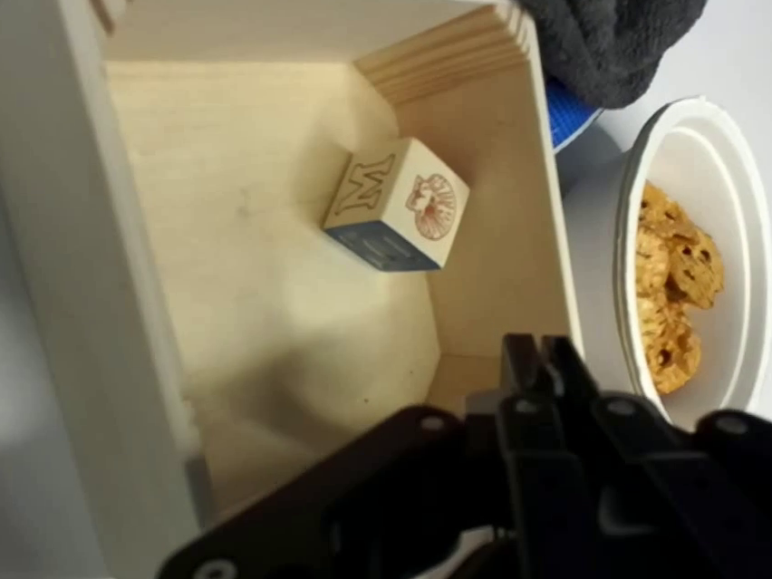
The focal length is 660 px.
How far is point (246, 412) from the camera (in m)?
0.192
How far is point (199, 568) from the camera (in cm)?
8.6
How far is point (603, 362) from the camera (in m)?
0.252
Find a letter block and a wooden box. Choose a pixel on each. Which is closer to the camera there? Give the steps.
Letter block: at (393, 207), depth ~ 19.3 cm
Wooden box: at (136, 275), depth ~ 11.3 cm
Depths: 11.3 < 19.3
Answer: wooden box
